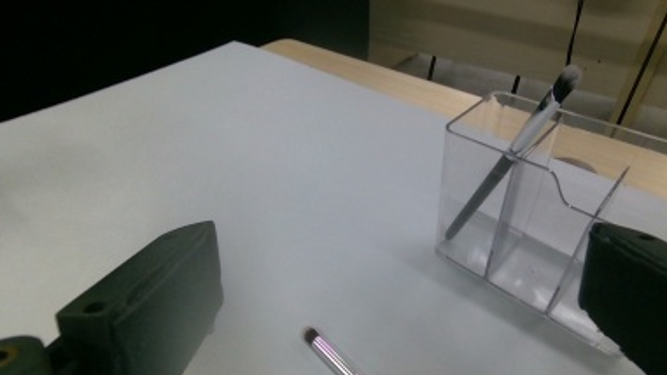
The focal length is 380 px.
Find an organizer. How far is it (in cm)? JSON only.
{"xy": [599, 170], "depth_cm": 21.7}
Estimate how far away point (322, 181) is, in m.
0.34
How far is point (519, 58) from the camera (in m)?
1.39
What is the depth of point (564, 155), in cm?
22.6
